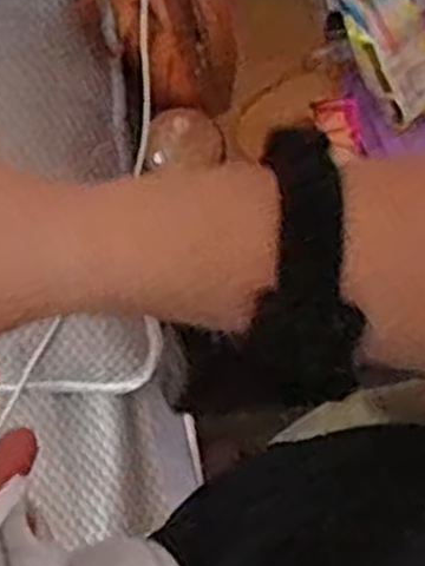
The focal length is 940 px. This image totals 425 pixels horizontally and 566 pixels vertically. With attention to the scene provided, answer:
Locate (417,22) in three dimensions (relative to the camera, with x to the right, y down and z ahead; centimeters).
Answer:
(19.4, -24.7, 90.2)

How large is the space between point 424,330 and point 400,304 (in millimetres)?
12

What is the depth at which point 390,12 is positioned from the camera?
0.895 m

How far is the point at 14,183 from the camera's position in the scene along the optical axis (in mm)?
292

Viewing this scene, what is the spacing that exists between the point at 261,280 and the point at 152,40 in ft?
1.878

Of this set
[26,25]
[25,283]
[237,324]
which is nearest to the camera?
[25,283]

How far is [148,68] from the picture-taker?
32.59 inches

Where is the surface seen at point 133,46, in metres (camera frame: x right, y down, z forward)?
(-0.068, -0.206, 0.822)

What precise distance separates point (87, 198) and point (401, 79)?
69.0 cm

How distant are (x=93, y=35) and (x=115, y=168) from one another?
13.3 cm

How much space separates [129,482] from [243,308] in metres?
0.609

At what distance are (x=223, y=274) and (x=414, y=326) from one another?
0.083m

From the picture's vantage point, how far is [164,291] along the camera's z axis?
0.937 ft

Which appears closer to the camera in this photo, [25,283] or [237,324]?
[25,283]

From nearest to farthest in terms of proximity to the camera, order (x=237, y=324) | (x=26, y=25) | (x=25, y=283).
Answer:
(x=25, y=283) → (x=237, y=324) → (x=26, y=25)

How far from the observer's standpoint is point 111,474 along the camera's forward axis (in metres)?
0.874

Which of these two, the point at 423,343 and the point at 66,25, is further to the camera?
the point at 66,25

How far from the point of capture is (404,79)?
0.913 metres

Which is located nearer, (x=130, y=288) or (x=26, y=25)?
(x=130, y=288)

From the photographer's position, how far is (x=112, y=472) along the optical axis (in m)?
0.874

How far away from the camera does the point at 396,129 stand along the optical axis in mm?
950

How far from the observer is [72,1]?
87.9 cm

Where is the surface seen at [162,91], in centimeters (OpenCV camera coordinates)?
(-4.5, -17.1, 84.0)
